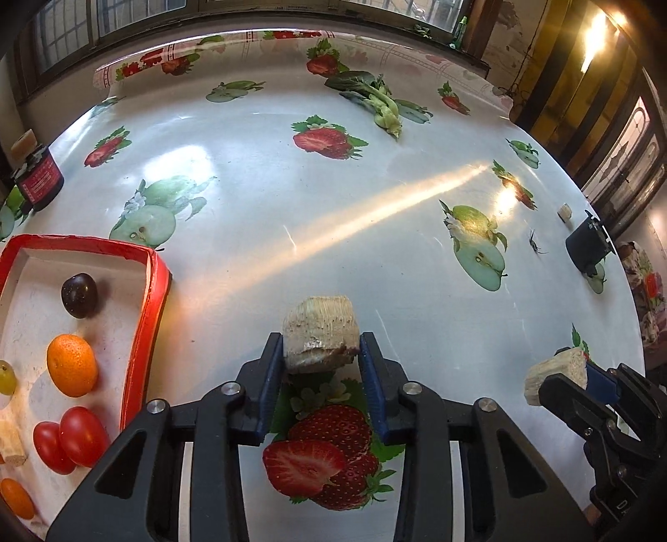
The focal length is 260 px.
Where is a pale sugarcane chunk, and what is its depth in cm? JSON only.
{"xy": [319, 339], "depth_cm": 10.1}
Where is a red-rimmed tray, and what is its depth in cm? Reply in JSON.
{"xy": [141, 316], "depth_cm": 9.6}
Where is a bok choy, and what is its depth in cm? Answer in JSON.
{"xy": [375, 99], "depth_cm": 27.0}
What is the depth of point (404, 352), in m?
0.136
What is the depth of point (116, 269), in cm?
12.9
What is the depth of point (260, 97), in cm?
27.8
